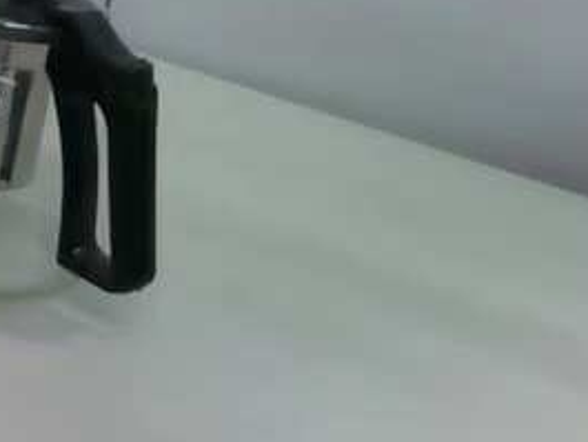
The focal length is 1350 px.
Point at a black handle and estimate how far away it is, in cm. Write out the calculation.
Pixel: (96, 72)
Edges: (102, 14), (102, 289)
Size in pixels = 289 - 14 = 275 px
Actual size: about 10.7 cm
Distance = focal length * actual size / size in pixels = 1350 * 10.7 / 275 = 52.5 cm
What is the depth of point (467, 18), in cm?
88.9
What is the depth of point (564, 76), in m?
0.88
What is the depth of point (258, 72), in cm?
94.5
